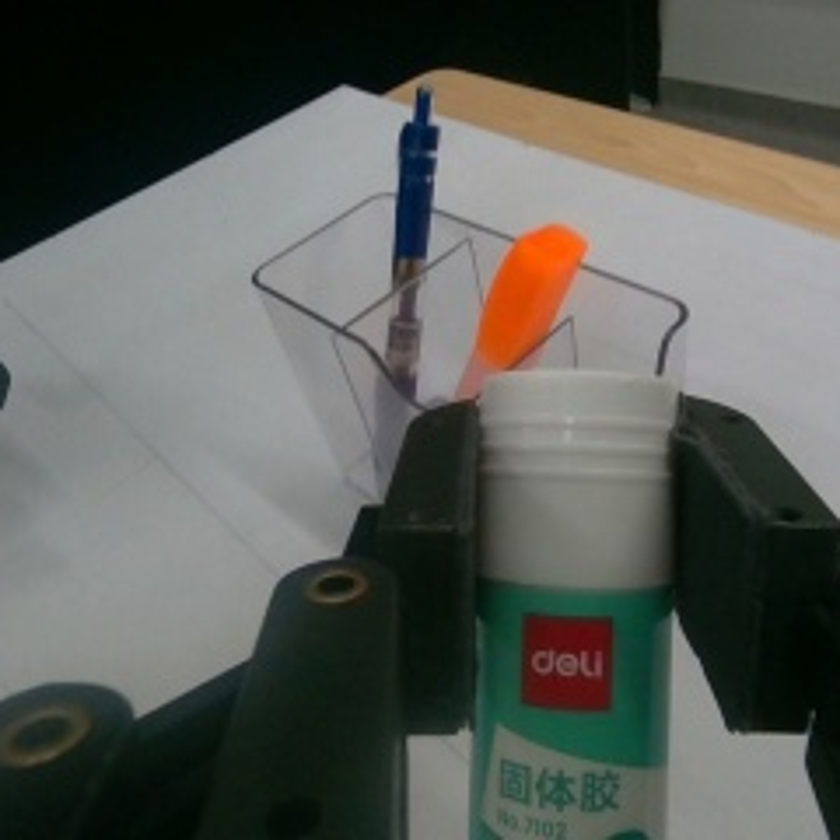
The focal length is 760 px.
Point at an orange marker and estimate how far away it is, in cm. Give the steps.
Position in the image: (526, 306)
Edges: (487, 300), (547, 328)
Apparent size = √((547 − 487)² + (328 − 300)²) = 66 px
Actual size ≈ 1.9 cm
Distance = focal length × actual size ÷ apparent size = 760 × 1.9 ÷ 66 = 21.9 cm
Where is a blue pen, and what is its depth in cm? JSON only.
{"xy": [414, 225], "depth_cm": 23.4}
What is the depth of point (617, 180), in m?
0.45
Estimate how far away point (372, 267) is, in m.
0.27
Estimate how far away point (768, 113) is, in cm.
171.6
